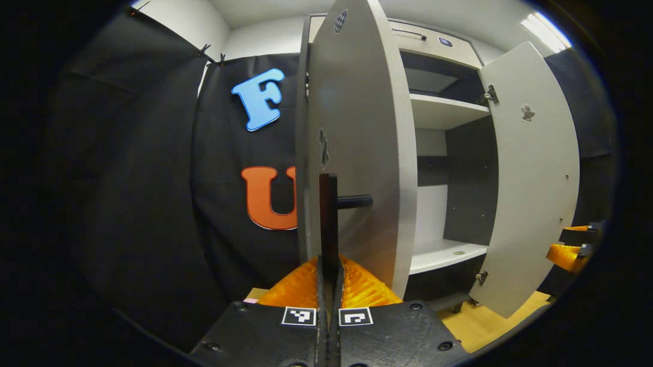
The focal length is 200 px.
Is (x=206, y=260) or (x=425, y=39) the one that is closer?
(x=425, y=39)

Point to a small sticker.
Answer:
(323, 146)

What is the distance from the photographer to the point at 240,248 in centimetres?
69.2

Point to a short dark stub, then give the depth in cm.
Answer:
[352,202], 13.9 cm

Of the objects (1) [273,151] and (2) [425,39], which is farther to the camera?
(1) [273,151]

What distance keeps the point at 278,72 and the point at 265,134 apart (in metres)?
0.363

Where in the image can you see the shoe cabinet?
[432,116]

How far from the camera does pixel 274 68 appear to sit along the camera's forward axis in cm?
75.1

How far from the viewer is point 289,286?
0.097 meters

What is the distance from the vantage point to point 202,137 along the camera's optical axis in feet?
2.170

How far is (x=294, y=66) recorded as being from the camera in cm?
76.1

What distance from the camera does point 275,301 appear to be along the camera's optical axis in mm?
81

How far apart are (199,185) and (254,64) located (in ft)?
2.346

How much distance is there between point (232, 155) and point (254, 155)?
9.5 centimetres

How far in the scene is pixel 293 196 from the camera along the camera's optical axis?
2.411ft

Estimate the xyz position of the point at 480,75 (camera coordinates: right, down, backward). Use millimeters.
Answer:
(328, -256, -245)

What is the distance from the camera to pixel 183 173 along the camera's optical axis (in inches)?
22.43

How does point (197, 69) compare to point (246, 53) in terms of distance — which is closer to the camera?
point (197, 69)

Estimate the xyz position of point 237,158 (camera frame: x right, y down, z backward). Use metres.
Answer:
(-0.357, -0.108, -0.709)

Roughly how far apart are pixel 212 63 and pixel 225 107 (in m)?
0.352
